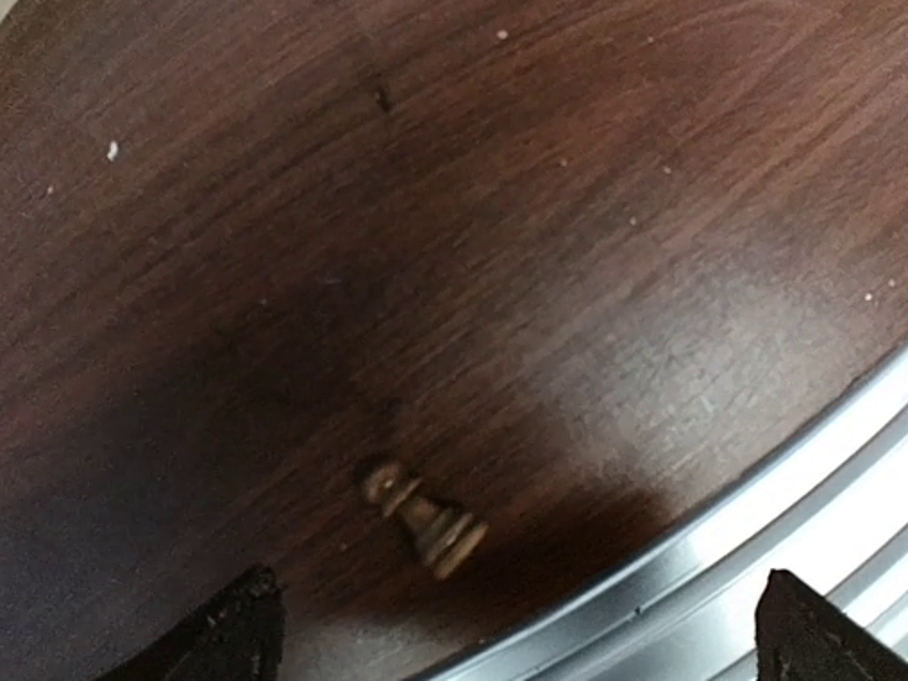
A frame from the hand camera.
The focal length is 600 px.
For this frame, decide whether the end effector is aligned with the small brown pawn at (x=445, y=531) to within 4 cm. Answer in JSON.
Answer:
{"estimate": true}
